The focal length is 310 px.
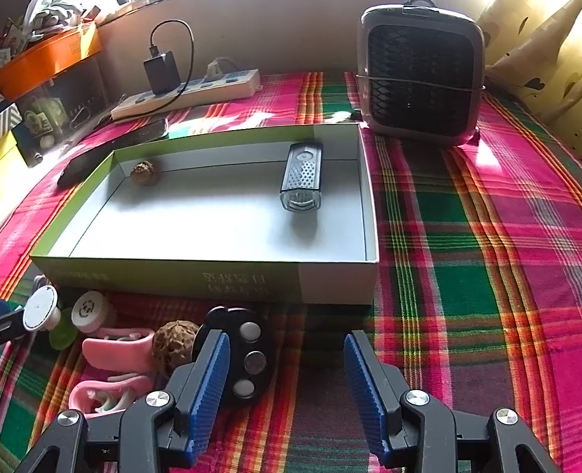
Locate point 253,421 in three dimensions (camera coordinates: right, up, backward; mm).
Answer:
(-17, -85, -126)

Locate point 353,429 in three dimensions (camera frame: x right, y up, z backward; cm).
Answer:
(2.9, -8.5, -11.9)

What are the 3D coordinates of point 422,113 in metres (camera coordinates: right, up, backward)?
(0.119, 0.114, -0.253)

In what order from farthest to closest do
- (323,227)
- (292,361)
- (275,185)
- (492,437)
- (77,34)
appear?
(77,34), (275,185), (323,227), (292,361), (492,437)

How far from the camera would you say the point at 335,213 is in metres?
0.217

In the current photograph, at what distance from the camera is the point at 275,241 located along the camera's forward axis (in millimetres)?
205

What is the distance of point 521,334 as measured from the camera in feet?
0.444

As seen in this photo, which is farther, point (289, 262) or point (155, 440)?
point (289, 262)

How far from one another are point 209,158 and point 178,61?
42.7cm

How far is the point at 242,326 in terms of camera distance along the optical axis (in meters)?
0.133

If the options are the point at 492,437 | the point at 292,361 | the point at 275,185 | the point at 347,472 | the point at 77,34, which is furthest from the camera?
the point at 77,34

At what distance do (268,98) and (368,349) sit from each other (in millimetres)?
398

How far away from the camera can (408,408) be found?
0.071m

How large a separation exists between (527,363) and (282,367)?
135 mm

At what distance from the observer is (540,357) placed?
0.122m

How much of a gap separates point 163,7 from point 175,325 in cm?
63.5

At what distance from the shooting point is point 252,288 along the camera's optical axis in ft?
0.524

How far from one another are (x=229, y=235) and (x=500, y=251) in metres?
0.188

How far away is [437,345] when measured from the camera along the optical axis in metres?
0.141

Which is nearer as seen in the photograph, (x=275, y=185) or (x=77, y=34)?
(x=275, y=185)

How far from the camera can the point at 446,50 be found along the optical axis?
8.15 inches

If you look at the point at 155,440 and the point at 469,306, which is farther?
the point at 469,306

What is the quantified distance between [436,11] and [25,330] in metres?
0.403
